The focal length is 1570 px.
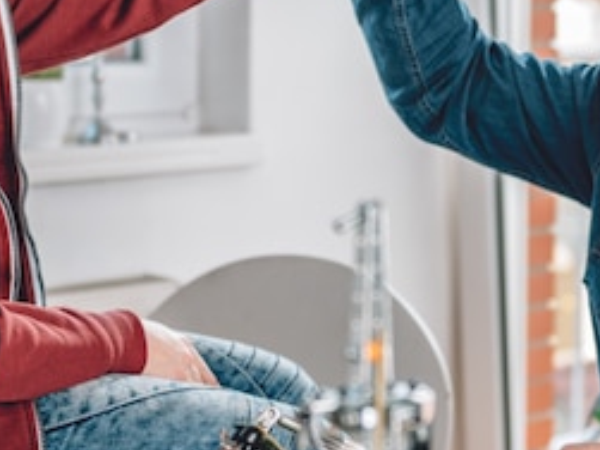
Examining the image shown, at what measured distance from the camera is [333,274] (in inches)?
75.4

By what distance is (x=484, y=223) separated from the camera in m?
2.99

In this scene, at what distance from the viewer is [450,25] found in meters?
1.72

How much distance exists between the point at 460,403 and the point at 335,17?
2.61 feet

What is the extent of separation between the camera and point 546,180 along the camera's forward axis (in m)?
1.75

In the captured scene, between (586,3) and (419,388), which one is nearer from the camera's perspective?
(419,388)

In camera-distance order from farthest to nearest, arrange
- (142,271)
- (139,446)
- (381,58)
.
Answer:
1. (142,271)
2. (381,58)
3. (139,446)

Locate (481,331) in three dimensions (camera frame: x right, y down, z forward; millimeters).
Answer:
(348, 203, 3019)

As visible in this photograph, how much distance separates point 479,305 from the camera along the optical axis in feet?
9.90

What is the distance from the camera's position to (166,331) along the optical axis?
1482 millimetres

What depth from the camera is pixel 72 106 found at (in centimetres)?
264

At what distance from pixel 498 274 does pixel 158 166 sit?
0.77 m

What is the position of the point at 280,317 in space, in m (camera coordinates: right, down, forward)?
(-0.02, 0.11, 1.94)

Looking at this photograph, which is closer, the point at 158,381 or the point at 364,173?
the point at 158,381

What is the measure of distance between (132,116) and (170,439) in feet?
4.71

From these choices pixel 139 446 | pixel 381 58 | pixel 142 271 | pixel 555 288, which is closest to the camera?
pixel 139 446

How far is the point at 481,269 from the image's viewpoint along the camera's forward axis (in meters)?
3.01

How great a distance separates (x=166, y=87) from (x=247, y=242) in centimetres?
31

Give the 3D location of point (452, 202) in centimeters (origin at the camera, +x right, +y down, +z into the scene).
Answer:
(30, -4, 305)

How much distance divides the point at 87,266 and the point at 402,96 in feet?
3.04

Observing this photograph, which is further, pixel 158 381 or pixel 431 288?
pixel 431 288

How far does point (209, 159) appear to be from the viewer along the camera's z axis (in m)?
2.66

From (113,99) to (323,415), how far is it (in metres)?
1.98
